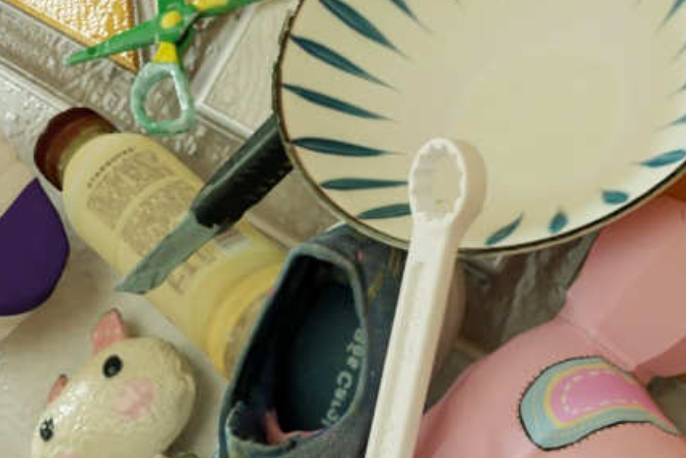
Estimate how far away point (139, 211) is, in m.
0.62
